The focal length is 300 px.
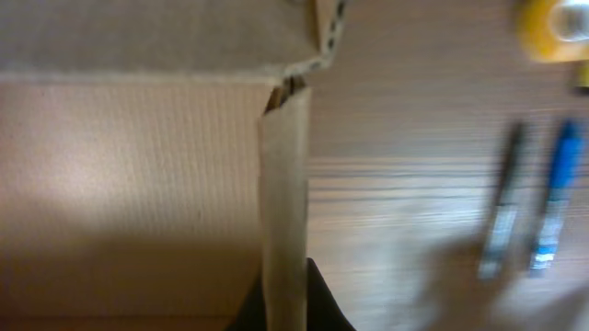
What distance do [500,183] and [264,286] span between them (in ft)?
0.835

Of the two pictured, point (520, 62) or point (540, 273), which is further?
point (540, 273)

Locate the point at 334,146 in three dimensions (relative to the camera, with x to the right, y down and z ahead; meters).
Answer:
(0.030, -0.016, 0.235)

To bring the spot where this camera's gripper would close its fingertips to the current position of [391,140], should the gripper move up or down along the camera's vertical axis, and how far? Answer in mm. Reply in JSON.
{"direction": "up", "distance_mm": 55}

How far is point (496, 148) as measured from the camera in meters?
0.243

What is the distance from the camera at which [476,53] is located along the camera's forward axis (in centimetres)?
22.4

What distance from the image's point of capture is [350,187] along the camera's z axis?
0.802 ft

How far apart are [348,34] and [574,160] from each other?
0.214 m

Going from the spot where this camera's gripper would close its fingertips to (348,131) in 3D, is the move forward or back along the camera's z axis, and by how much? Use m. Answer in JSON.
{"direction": "forward", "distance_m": 0.138}

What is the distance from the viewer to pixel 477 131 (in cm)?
23.9

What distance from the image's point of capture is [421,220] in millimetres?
256

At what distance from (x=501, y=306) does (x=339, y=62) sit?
10.85 inches

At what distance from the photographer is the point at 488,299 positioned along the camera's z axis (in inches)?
11.04

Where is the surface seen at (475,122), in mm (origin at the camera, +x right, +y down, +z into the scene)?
(143, -35, 237)

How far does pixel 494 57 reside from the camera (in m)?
0.225

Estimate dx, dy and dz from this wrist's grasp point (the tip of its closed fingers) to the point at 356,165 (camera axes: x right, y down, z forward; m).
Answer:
(0.050, -0.034, 0.145)

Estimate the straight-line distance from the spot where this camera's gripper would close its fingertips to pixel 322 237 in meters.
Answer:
0.162

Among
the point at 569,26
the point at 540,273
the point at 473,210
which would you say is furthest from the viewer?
the point at 540,273

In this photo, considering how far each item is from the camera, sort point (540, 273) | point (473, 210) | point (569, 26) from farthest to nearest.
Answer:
1. point (540, 273)
2. point (473, 210)
3. point (569, 26)

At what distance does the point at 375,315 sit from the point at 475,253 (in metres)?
0.107

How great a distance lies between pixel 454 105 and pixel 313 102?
11.1cm

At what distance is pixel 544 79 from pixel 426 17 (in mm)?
109

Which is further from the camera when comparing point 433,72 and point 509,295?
point 509,295

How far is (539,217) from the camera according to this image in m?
0.262

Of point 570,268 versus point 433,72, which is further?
point 570,268

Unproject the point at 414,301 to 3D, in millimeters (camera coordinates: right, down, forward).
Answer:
(110, 125, 276)

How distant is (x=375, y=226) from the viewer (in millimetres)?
254
